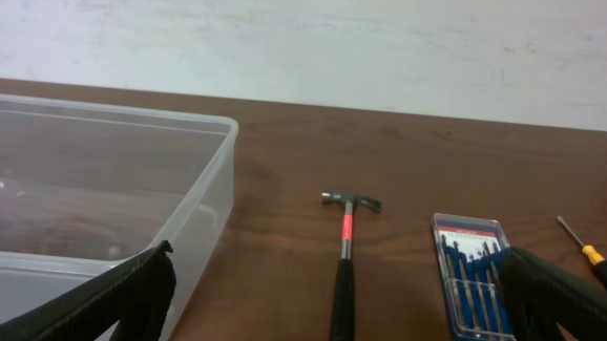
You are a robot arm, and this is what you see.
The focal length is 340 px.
Assess: does a 4 inches forward motion of the gripper leave the fingertips short of the yellow-and-black screwdriver seen at (593,257)?
1: Yes
2: No
1
Moving left or right — which one takes the gripper away from the small hammer seen at (347,257)?
1: right
2: left
2
Looking through the camera, how would the small hammer seen at (347,257) have to move, left/right, up/down and forward/back, to end up at the blue screwdriver set case seen at (472,272)?
1: 4.5 inches right, 0.5 inches down and 0.3 inches back
2: 4.5 inches left, 0.5 inches down and 0.3 inches back
1
So in this shot, is the blue screwdriver set case seen at (472,272) right or left of the yellow-and-black screwdriver seen at (593,257)?
1: left
2: right
1
